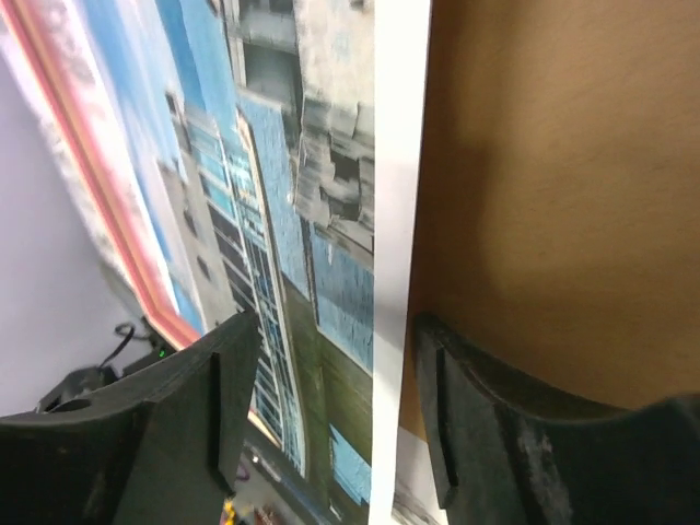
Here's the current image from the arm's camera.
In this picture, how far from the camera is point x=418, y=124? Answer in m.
0.095 m from the camera.
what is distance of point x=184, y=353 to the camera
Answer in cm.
10.2 cm.
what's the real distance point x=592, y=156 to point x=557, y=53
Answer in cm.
Roughly 2.2 cm.
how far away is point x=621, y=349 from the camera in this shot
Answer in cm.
Point x=621, y=349 sits about 10.3 cm away.
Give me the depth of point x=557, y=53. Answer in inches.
About 3.3 in from the camera.
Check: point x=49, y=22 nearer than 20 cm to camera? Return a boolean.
False
